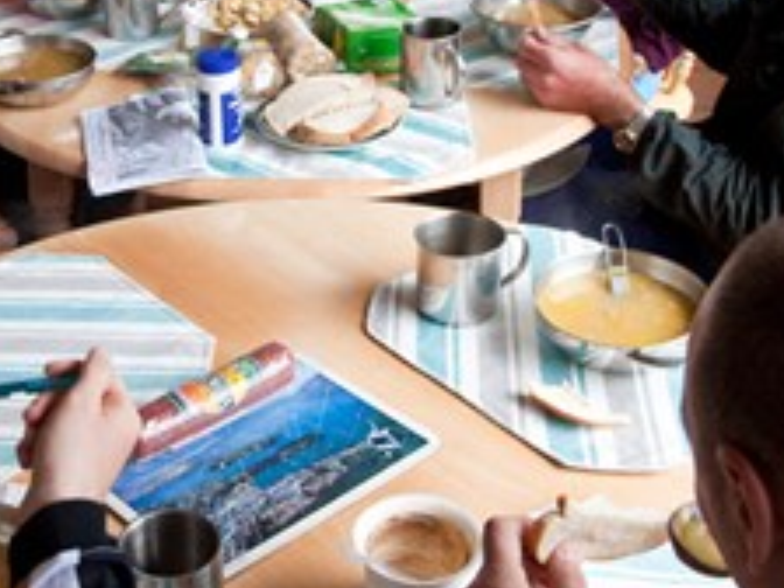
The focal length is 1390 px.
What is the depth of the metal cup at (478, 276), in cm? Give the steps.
Opposite edges: (469, 212), (469, 326)
True size ≈ 12.8 cm
Apparent size = 326 - 212 = 114 px
Depth = focal length × true size / apparent size = 1390 × 12.8 / 114 = 156.1 cm
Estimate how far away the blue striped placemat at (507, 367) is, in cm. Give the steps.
Opposite edges: (400, 274), (687, 469)
True size ≈ 36.5 cm
Apparent size = √((687 - 400)² + (469 - 274)²) = 347 px
Depth = focal length × true size / apparent size = 1390 × 36.5 / 347 = 146.2 cm
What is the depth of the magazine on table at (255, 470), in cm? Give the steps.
Opposite edges: (118, 498), (429, 439)
True size ≈ 30.7 cm
Apparent size = √((429 - 118)² + (498 - 439)²) = 317 px
Depth = focal length × true size / apparent size = 1390 × 30.7 / 317 = 134.6 cm
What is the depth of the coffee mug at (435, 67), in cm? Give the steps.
Opposite edges: (431, 15), (431, 107)
True size ≈ 14.5 cm
Apparent size = 107 - 15 = 92 px
Depth = focal length × true size / apparent size = 1390 × 14.5 / 92 = 219.1 cm
